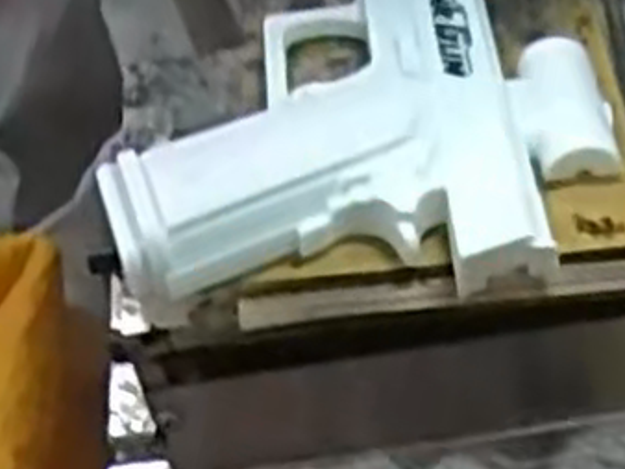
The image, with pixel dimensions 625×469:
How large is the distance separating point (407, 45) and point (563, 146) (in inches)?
2.06

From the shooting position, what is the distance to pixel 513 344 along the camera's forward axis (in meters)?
0.454

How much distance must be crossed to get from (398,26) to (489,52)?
2.8 centimetres

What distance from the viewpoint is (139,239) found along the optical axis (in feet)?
1.024

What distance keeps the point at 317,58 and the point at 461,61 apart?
5.2 centimetres

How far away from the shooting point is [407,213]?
1.033 ft

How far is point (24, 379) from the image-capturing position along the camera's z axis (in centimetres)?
52.5

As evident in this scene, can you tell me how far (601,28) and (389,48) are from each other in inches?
2.70

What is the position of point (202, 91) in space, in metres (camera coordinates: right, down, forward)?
(-0.033, -0.043, 0.398)

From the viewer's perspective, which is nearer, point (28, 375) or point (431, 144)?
point (431, 144)

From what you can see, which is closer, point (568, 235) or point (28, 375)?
point (568, 235)

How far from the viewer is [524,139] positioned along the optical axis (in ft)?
1.102

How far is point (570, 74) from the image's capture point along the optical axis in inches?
13.78

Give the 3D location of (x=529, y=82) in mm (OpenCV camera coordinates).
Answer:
(58, -41, 349)

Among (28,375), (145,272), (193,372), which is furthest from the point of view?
(28,375)

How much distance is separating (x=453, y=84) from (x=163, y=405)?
117mm

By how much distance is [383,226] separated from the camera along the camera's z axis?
1.045 ft

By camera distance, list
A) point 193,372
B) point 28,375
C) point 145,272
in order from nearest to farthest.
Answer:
point 145,272
point 193,372
point 28,375

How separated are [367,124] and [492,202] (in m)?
0.041

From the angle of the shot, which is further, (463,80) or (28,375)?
(28,375)

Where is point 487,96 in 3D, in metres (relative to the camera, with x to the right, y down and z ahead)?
(0.045, -0.036, 0.337)

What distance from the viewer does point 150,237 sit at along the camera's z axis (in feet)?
1.023

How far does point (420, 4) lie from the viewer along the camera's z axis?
0.368 metres
